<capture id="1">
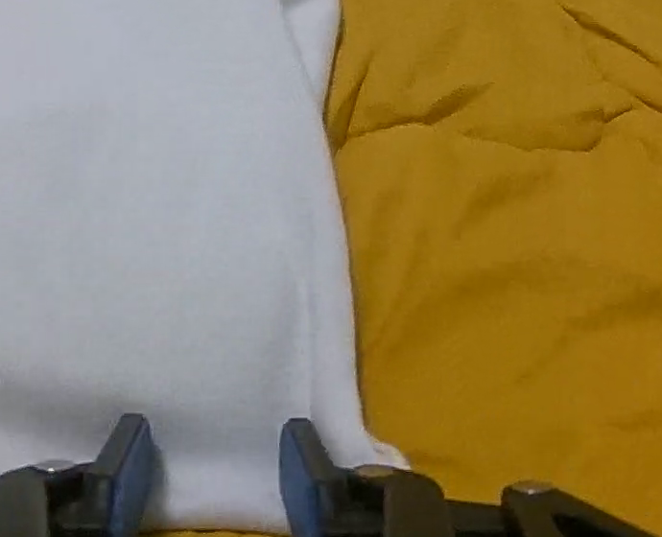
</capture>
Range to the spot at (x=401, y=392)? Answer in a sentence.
The spot at (x=401, y=392) sits about 15.5 centimetres away.
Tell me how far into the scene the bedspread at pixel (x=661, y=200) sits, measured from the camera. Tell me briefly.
Roughly 21.2 centimetres from the viewpoint.
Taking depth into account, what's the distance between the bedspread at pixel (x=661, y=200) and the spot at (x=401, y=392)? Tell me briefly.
Somewhere around 11.8 centimetres.
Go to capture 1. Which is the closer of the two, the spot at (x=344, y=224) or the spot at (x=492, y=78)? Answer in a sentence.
The spot at (x=344, y=224) sits closer.
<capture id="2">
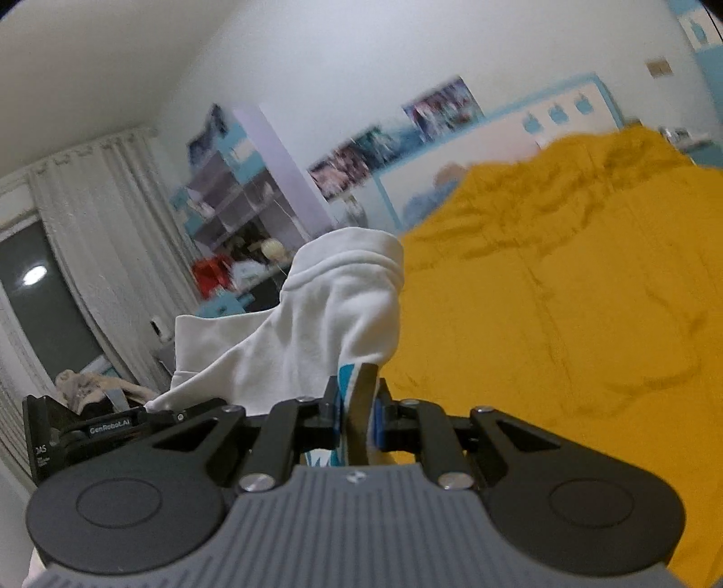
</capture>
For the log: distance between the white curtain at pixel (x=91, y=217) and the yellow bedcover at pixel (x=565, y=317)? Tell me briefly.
Around 323.5 centimetres.
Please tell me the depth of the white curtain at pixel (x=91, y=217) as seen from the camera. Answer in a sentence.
Its depth is about 215.5 centimetres.
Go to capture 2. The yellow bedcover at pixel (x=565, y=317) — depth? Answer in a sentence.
The yellow bedcover at pixel (x=565, y=317) sits about 51.9 centimetres away.
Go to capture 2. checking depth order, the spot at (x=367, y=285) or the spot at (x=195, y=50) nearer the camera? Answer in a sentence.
Pretty sure it's the spot at (x=367, y=285).
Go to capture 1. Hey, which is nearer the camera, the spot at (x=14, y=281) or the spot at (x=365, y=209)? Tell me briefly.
The spot at (x=14, y=281).
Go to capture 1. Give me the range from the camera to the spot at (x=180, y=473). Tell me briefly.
Somewhere near 12.4 centimetres.
